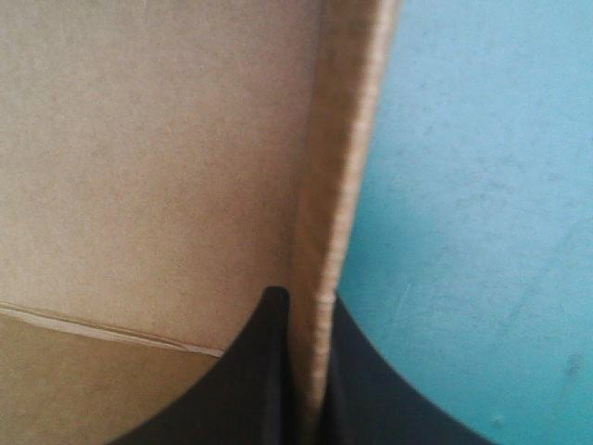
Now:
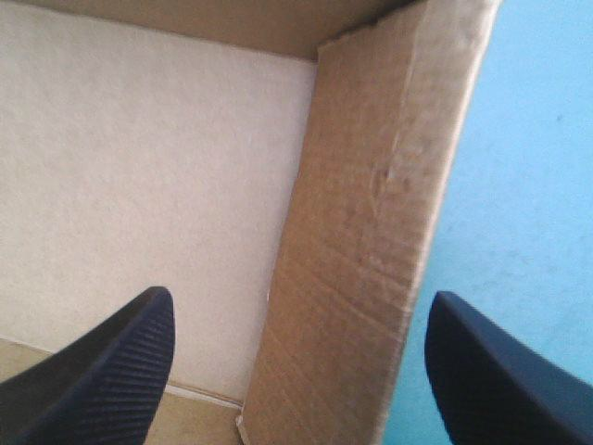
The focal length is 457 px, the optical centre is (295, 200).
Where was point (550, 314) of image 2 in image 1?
[550, 233]
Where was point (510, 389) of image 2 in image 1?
on the gripper
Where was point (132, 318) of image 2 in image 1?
on the gripper
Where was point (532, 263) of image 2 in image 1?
[531, 171]
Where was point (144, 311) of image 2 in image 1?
on the gripper
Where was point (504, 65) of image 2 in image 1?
out of view
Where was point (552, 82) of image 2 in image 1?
out of view
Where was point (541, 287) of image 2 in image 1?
[540, 201]
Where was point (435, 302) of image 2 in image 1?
on the gripper
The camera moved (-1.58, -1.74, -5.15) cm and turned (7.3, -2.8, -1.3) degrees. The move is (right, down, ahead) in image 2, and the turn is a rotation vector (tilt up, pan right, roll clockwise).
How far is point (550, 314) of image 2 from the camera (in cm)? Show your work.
Match in image 1: (550, 233)
Lens distortion: small
Without the rotation = (550, 233) rotated by (-7.3, 2.8, 1.3) degrees = (584, 301)
Shift in x = 584 - 550 = 34 px
Pixels from centre = 584 - 295 = 289 px
Depth = (focal length × move right - pixels from centre × move ahead) / shift = (457 × (-1.58) - 289 × (-5.15)) / 34 = (-722.06 - (-1488.35)) / 34 = 766.29 / 34 = 22.5 cm
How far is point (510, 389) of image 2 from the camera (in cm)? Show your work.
Match in image 1: it moves with the camera, so can't triangulate
Depth by eye ≈ 7.9 cm
